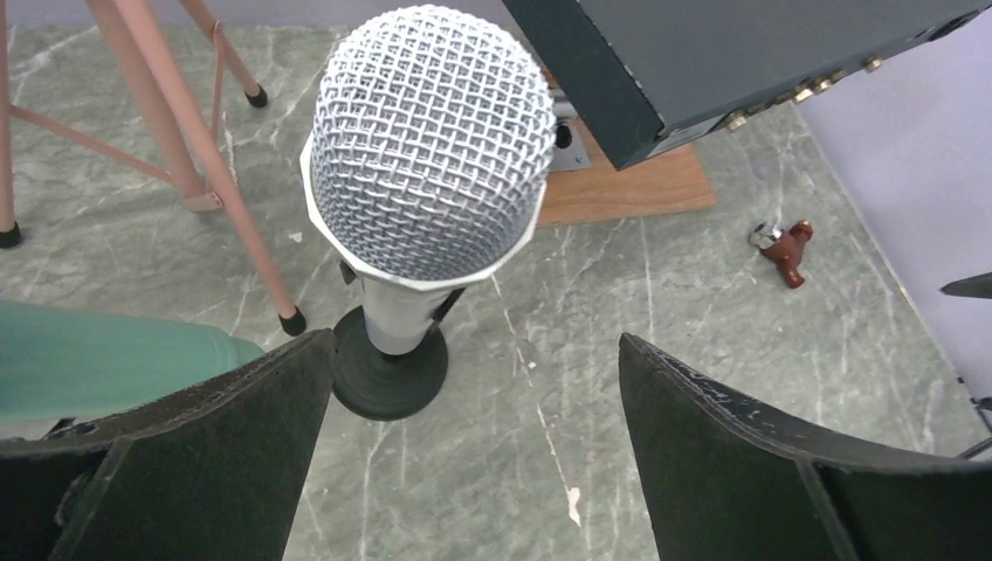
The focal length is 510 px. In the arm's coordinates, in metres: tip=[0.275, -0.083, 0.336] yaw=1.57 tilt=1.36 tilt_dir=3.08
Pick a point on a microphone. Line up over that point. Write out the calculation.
Microphone: pixel (425, 158)
Going straight down, the gripper lands at: (376, 466)
Error right in the image ~ -0.028 m, ignoring height (the point only appears right of the landing spot because of the viewpoint)
Error up in the image ~ 0.000 m
Image right, in the arm's axes = (cos(yaw), sin(yaw)) = (cos(1.57), sin(1.57)) = (0.001, 1.000)
Image up, in the arm's axes = (-sin(yaw), cos(yaw)) = (-1.000, 0.001)
Move = error right * image right + error up * image up = -0.028 * (0.001, 1.000) + 0.000 * (-1.000, 0.001) = (0.000, -0.028) m
Goal = tip + move = (0.275, -0.083) + (0.000, -0.028) = (0.275, -0.111) m
Length of the move = sqrt(0.000**2 + (-0.028)**2) = 0.028 m
Lined up before moving (within 0.02 m)? 0.028 >= 0.02, so no
